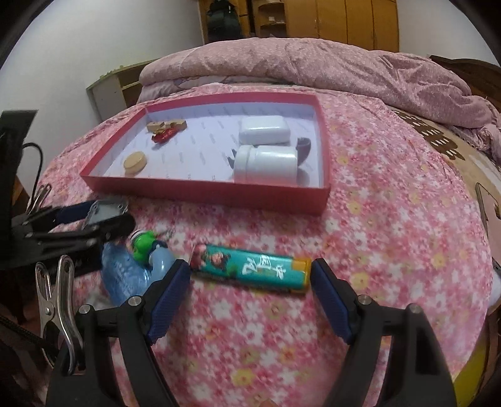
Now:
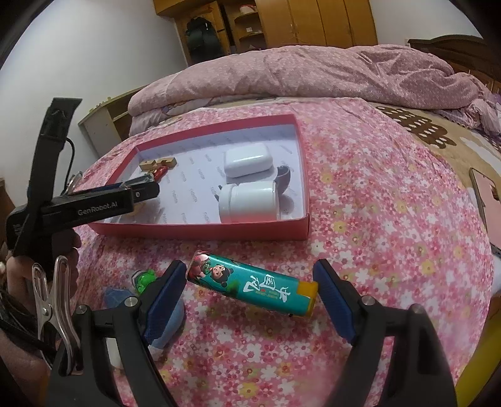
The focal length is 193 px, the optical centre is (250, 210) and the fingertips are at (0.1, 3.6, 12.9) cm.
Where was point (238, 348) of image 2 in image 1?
[236, 327]
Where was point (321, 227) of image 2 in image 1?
[336, 205]
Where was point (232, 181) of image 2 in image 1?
[249, 144]
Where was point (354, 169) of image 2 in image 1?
[373, 155]
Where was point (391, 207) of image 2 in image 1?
[406, 196]
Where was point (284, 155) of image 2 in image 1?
[301, 132]
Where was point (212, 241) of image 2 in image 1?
[219, 205]
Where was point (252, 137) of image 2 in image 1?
[269, 112]
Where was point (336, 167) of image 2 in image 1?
[353, 151]
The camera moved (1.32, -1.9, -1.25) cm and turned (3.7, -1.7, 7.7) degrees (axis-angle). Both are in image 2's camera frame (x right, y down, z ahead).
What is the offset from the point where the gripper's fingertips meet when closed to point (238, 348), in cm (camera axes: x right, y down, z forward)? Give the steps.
Same point in image 1: (236, 327)
Lens distortion: too large to triangulate
Estimated depth ≈ 11.1 cm
Right of the camera ≈ -0.9 cm
Down from the camera ≈ 9.8 cm
Offset = (right, down, depth) - fingertips = (-0.9, 9.8, 11.1) - (0.1, 3.6, 12.9) = (-1.0, 6.2, -1.8) cm
If I closed now, would that point be between the fingertips? no
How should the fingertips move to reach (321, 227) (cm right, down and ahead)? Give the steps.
Same point in image 1: (336, 205)
Lens distortion: too large to triangulate
Estimated depth ≈ 15.5 cm
Right of the camera ≈ 6.0 cm
Down from the camera ≈ 1.5 cm
Offset = (right, down, depth) - fingertips = (6.0, 1.5, 15.5) - (0.1, 3.6, 12.9) = (5.9, -2.1, 2.6) cm
If I closed now, would that point be between the fingertips? no
